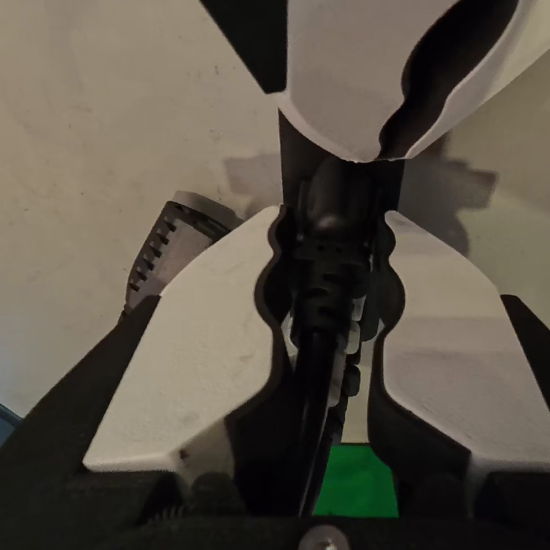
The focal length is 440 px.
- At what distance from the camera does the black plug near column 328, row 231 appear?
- roughly 4.7 inches
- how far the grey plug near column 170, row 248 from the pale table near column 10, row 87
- roughly 3.2 inches
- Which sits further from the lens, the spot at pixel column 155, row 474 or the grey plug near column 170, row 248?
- the grey plug near column 170, row 248
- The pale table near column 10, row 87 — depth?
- roughly 6.9 inches
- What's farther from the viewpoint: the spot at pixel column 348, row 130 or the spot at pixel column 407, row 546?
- the spot at pixel column 348, row 130
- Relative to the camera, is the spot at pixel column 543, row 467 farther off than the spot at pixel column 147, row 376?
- nope
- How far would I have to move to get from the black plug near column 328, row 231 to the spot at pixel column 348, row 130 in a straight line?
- roughly 1.5 inches
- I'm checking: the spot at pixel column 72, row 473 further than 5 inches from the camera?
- nope
